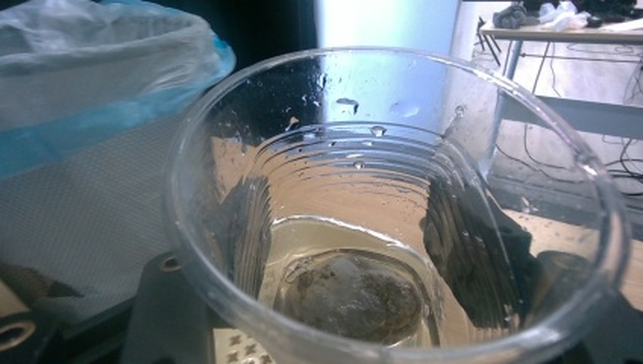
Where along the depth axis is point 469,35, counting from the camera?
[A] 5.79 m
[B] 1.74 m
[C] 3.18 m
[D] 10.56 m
[B] 1.74 m
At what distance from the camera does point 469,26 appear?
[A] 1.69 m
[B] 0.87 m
[A] 1.69 m
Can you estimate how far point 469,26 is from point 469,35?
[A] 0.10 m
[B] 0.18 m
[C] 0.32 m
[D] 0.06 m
[D] 0.06 m
